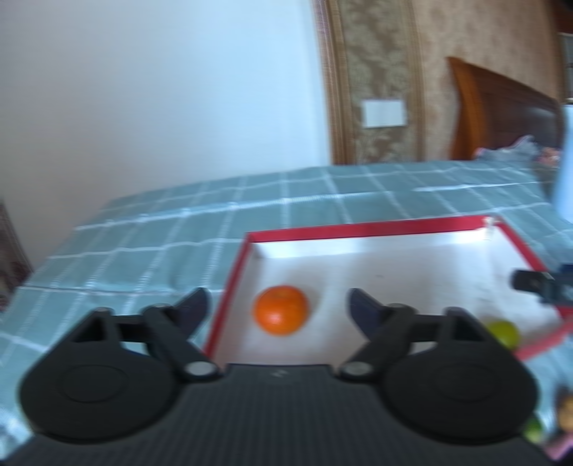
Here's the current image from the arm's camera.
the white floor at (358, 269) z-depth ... 26.8 centimetres.
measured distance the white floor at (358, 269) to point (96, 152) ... 81.5 centimetres.
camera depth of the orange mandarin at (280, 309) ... 19.4 centimetres.
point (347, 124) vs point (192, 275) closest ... Point (192, 275).
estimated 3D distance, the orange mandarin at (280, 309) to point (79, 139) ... 83.8 centimetres.
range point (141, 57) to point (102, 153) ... 31.8 centimetres.
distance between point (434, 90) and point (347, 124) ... 49.2 centimetres.
